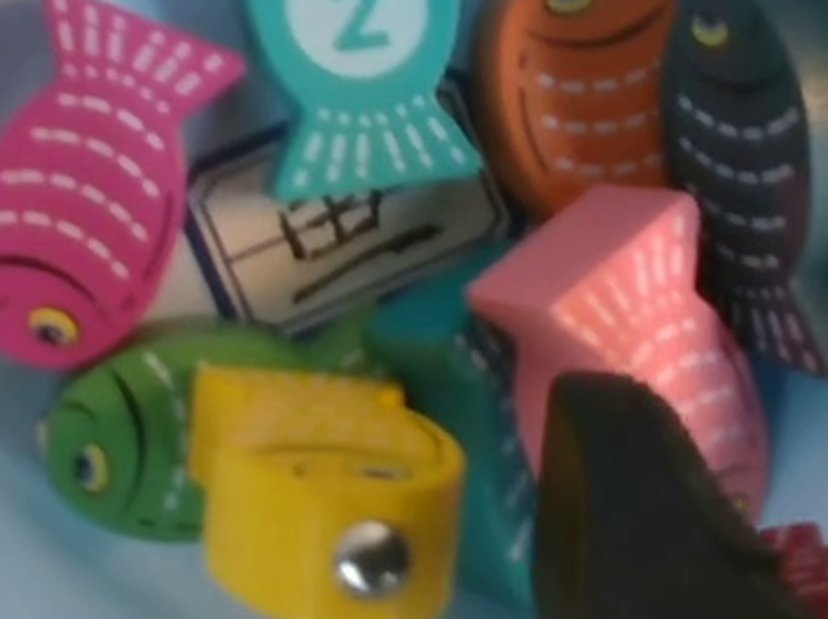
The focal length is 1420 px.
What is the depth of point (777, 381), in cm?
15.5
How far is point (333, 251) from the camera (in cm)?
16.6
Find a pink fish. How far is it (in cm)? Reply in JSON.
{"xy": [80, 183], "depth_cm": 15.0}
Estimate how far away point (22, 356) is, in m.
0.153
